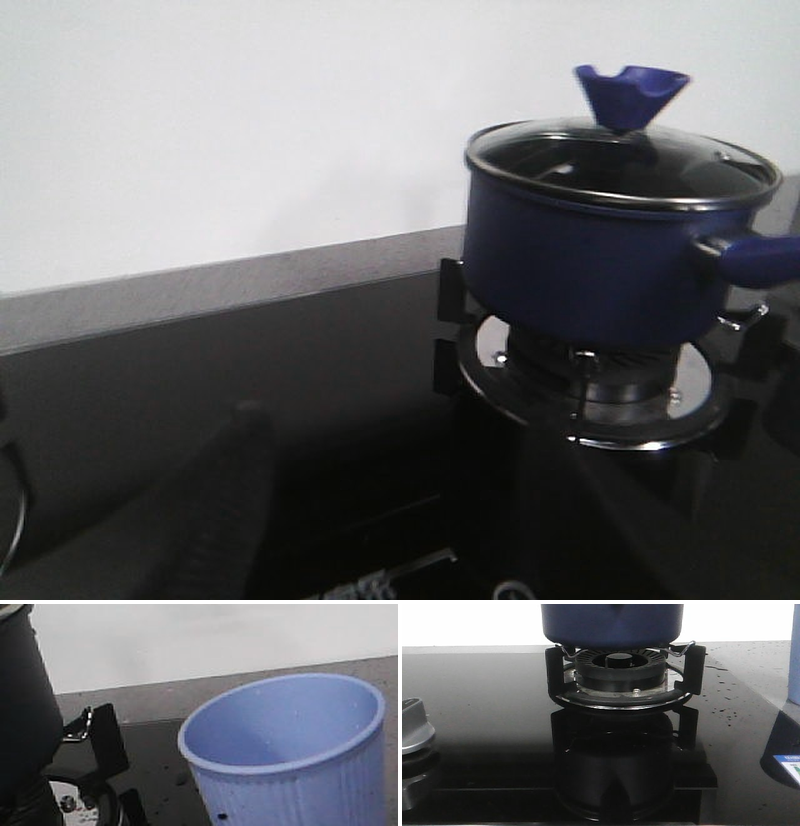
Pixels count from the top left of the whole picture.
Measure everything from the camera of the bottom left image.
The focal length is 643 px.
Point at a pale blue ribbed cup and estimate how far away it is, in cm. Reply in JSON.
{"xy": [295, 817], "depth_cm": 22.8}
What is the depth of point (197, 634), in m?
0.614
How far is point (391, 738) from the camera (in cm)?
44.3
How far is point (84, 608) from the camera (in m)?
0.615
